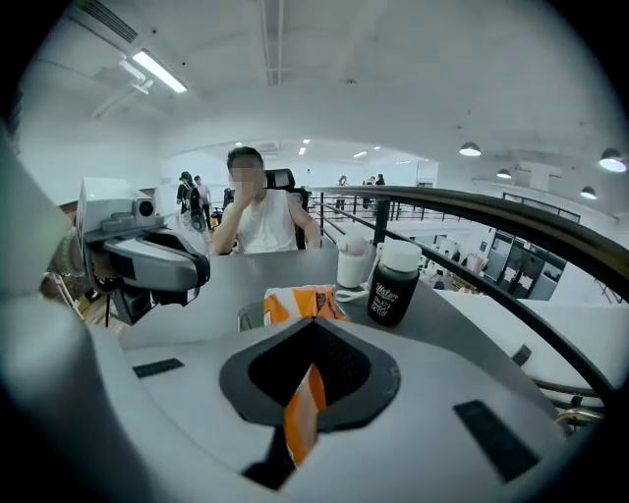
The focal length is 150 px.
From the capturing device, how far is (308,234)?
0.839 metres

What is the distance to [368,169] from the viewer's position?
4.313 meters

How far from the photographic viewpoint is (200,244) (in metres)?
0.115

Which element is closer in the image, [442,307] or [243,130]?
[442,307]

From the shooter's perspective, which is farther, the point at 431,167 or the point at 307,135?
the point at 431,167

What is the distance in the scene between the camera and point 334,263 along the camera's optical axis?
49.8 cm

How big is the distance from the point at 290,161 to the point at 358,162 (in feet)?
6.963

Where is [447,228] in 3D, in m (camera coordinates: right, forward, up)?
(4.264, 3.865, 0.648)

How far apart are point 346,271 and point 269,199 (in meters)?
0.674

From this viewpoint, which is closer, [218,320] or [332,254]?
[218,320]

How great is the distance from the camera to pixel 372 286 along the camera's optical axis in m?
0.266

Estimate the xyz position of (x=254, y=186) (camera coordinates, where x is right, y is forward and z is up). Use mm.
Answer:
(-332, 736, 337)

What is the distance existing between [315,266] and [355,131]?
142.03 inches

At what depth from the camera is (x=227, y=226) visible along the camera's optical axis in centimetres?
69.3

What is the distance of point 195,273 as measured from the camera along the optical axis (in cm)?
8.7

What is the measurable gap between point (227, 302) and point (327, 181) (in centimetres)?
475.1

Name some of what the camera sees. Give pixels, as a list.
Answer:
- pack [305, 414]

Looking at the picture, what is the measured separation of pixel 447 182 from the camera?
3.520 metres
